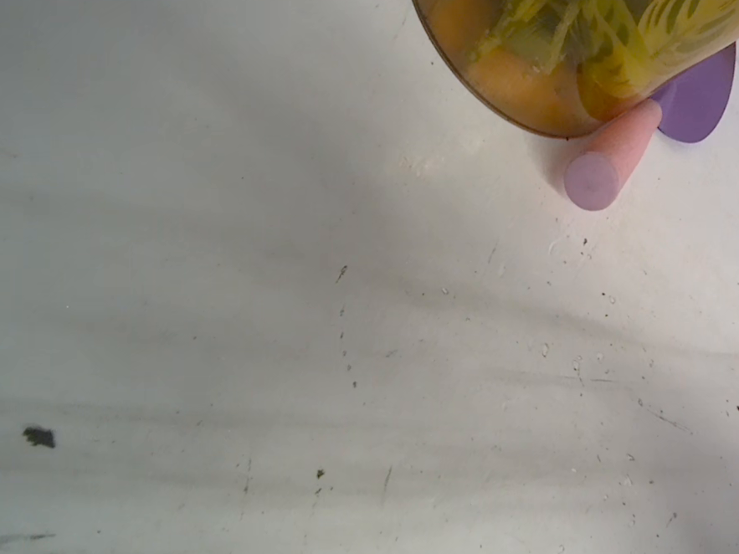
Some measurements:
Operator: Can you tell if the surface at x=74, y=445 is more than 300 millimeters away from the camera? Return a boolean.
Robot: False
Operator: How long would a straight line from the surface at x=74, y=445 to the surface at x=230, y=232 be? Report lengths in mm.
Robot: 76 millimeters
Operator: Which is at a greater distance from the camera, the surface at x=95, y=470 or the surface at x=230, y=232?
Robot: The surface at x=230, y=232
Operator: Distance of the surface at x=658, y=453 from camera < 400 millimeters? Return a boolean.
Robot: True
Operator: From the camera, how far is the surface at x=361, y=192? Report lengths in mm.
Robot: 230 millimeters
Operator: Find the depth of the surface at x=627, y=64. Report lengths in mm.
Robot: 230 millimeters
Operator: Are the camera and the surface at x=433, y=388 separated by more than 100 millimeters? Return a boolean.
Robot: True
